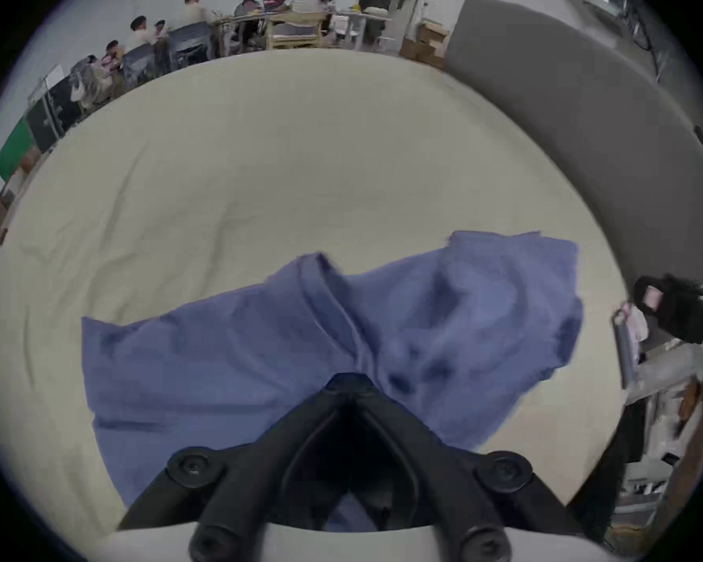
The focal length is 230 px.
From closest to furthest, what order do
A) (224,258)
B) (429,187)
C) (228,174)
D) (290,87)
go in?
(224,258)
(228,174)
(429,187)
(290,87)

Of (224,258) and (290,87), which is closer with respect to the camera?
(224,258)

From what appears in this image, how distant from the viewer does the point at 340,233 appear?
18.2cm

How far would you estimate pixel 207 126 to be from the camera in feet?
0.754

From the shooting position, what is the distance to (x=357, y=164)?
0.225m

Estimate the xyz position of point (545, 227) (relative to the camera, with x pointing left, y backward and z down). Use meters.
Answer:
(-0.303, -0.261, -0.084)

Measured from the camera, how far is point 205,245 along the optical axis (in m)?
0.159

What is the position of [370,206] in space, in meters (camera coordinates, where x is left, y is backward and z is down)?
(-0.017, -0.200, -0.068)

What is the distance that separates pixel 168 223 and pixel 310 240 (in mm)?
138

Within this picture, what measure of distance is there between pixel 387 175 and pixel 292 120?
0.163m

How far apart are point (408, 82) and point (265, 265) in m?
0.629

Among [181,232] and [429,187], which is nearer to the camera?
[181,232]

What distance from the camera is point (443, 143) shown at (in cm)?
29.2

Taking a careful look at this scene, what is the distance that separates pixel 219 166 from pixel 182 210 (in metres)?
0.066

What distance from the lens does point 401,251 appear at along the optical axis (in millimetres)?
185

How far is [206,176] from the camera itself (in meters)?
0.187

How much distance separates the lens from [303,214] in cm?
18.4

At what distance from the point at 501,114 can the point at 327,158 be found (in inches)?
30.60

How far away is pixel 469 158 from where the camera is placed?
0.288 meters

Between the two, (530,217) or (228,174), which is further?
(530,217)

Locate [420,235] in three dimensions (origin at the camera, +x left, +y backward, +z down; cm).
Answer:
(-6.2, -19.6, -4.1)

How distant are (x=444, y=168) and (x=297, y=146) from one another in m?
0.186

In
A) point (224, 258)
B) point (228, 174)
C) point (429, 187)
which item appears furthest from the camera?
point (429, 187)
